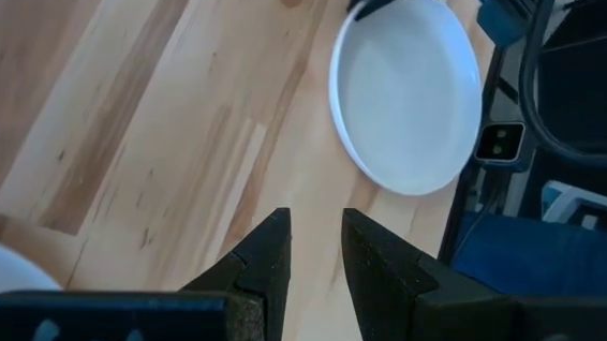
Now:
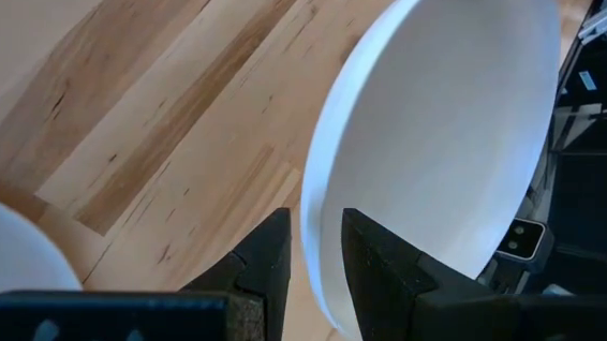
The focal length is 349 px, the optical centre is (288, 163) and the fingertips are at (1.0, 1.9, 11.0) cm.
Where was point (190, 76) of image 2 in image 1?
[122, 49]
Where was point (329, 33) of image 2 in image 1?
out of view
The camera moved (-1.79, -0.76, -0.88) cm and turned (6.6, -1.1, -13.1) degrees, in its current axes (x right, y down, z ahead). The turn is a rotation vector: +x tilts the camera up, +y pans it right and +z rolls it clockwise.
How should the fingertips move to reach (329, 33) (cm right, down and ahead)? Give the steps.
In image 1: out of view, so can't triangulate
Estimated depth: about 28.2 cm
Right of the camera = (x - centre x) * depth / focal length = (329 - 288) * 28.2 / 349 = 3.3 cm
Down from the camera = (y - centre y) * depth / focal length = (33 - 163) * 28.2 / 349 = -10.5 cm
Offset = (right, down, depth) - fingertips = (3.3, -10.5, 28.2) - (1.0, 1.9, 11.0) = (2.3, -12.4, 17.2) cm
If I closed now, would that point be between the fingertips? no
